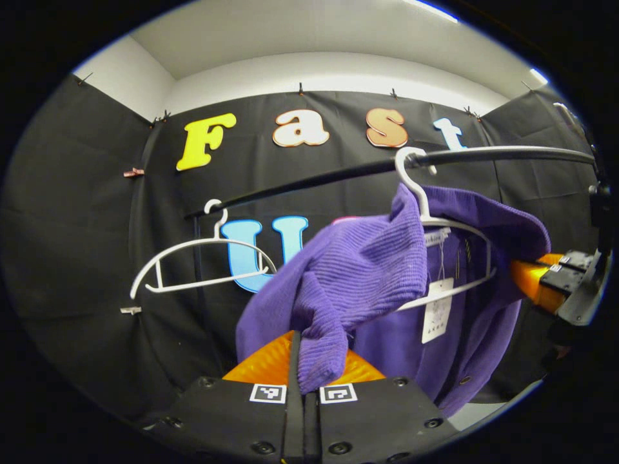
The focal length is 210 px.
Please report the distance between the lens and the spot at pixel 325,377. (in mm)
70

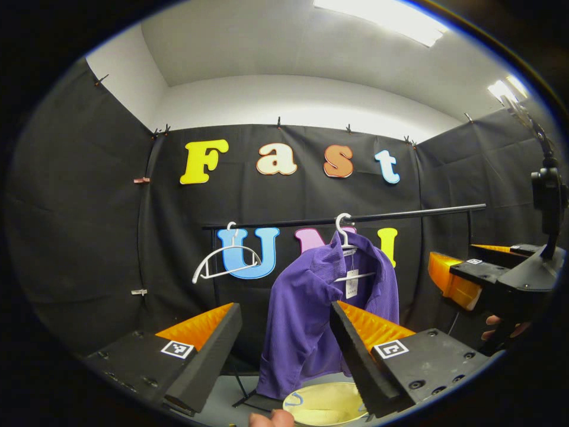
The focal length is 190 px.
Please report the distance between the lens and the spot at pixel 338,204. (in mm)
1085

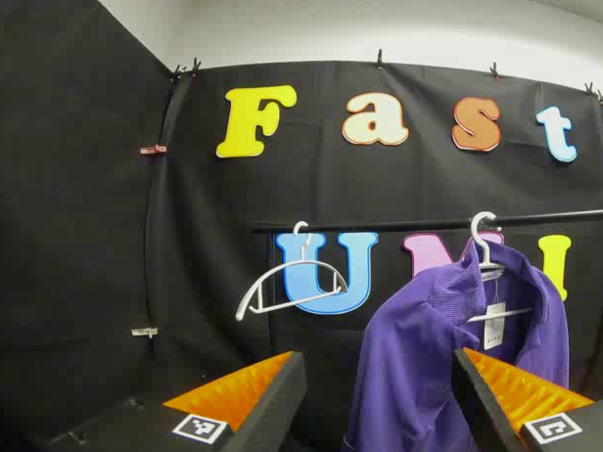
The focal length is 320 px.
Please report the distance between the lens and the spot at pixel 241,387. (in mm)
123

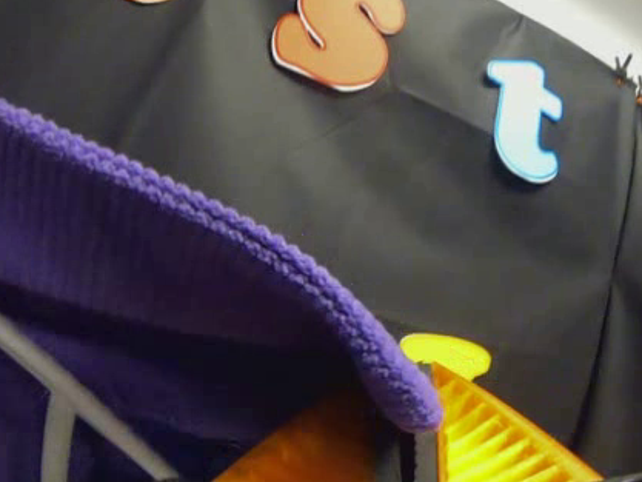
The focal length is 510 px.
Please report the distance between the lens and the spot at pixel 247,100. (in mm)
637

